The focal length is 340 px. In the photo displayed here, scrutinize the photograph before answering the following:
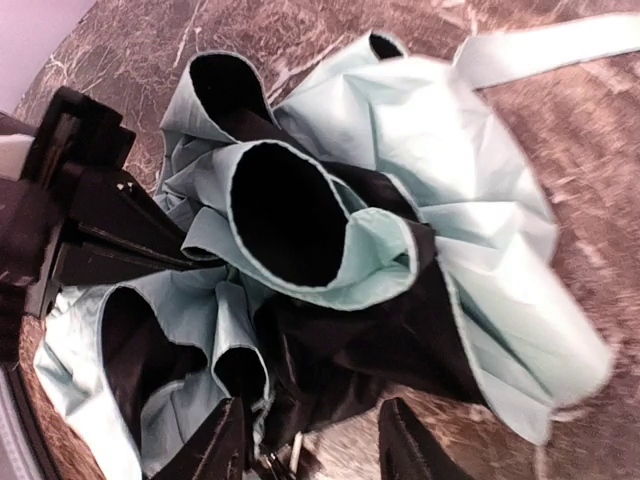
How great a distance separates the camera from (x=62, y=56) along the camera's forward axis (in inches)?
14.57

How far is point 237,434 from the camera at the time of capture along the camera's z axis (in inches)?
3.54

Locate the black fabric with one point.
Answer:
[380,341]

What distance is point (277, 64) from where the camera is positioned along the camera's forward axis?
20.7cm

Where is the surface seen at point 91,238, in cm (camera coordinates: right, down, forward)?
(-8.9, -0.1, 12.0)

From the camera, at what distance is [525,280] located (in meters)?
0.092

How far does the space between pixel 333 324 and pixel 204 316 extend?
0.177ft

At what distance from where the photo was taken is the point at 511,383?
10.1cm

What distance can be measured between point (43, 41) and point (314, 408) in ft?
2.178

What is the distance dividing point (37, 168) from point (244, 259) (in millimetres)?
90

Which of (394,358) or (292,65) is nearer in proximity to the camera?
(394,358)

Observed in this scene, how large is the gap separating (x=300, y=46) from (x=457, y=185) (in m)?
0.151

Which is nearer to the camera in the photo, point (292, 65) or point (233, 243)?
point (233, 243)

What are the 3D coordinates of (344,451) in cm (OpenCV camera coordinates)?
(1.6, 10.1, 14.3)

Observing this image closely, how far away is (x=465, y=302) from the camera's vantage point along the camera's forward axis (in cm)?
10.9

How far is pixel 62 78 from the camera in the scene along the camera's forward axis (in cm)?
34.3

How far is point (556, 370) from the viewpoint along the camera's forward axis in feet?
0.303

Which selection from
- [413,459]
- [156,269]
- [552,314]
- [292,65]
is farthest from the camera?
[292,65]
